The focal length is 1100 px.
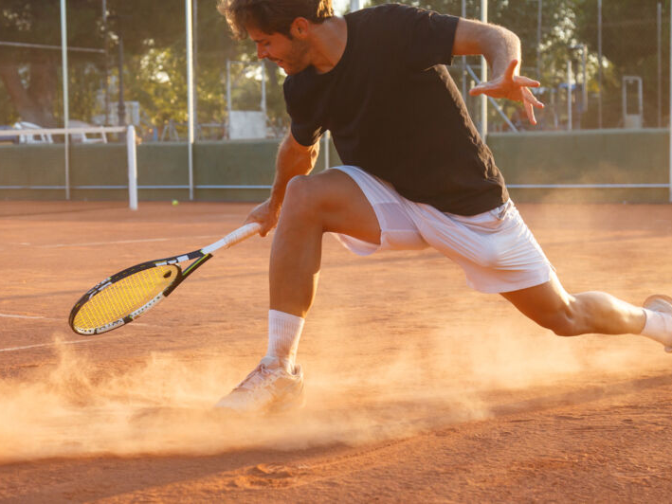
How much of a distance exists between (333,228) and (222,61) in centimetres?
4379

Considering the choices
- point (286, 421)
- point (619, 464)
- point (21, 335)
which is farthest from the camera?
point (21, 335)

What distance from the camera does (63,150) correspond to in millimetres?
24007

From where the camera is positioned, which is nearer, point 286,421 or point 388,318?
point 286,421

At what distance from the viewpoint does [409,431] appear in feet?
10.9

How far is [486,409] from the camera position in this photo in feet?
11.9

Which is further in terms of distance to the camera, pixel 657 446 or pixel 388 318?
pixel 388 318

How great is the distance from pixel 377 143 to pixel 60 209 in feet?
58.7

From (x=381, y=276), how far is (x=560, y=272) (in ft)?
4.46

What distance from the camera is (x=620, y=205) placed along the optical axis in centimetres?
1895

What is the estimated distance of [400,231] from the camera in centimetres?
361

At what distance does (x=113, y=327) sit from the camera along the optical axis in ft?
12.3

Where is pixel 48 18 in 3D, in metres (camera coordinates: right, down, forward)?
(-8.28, -6.74, 31.47)

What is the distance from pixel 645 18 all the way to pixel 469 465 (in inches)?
1230

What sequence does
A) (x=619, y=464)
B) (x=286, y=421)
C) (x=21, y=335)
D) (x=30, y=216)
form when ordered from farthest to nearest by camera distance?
(x=30, y=216) → (x=21, y=335) → (x=286, y=421) → (x=619, y=464)

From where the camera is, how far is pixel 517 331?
5.52m

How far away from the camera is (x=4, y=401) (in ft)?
12.2

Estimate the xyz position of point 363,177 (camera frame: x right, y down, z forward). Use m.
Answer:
(0.09, -0.25, 3.64)

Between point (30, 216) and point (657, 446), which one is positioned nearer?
point (657, 446)

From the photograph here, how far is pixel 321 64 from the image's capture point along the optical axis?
11.6 feet

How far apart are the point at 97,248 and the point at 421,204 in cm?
800

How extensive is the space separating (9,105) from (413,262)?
43.6 m

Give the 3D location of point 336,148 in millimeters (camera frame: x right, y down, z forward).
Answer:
(3, -367, 3874)
